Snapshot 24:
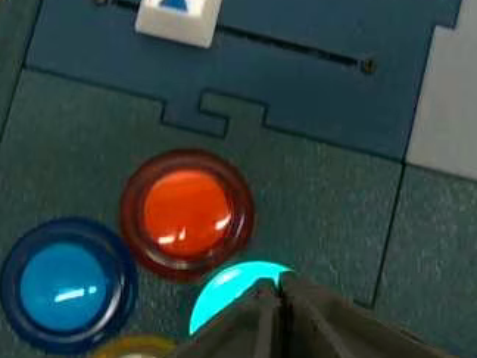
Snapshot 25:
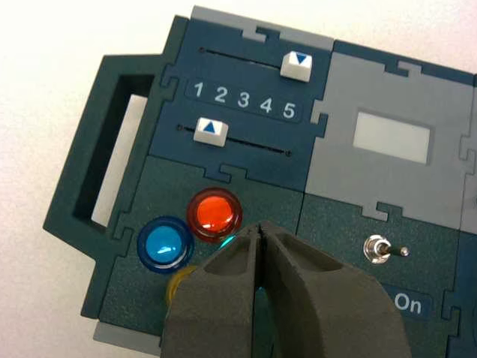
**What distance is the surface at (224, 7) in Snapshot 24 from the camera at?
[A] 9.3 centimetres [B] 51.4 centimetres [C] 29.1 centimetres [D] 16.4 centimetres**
D

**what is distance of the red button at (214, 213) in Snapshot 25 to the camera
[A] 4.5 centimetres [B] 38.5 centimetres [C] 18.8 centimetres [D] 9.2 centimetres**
C

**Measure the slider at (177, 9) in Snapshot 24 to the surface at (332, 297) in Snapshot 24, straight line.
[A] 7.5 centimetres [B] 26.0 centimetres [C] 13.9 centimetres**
A

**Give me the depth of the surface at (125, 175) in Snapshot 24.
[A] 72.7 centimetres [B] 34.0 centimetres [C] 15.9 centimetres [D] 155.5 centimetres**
C

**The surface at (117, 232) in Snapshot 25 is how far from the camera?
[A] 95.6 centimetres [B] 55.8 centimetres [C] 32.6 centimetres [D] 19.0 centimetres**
D

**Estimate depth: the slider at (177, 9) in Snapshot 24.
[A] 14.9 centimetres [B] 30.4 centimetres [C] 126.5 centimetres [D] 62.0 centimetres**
A

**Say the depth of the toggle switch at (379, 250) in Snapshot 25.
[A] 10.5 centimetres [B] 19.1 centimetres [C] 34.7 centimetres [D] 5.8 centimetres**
B

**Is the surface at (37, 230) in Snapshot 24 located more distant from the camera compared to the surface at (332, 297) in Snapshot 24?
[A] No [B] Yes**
B

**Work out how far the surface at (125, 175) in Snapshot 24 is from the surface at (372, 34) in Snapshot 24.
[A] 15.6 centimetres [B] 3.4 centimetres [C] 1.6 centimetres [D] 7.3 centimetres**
D

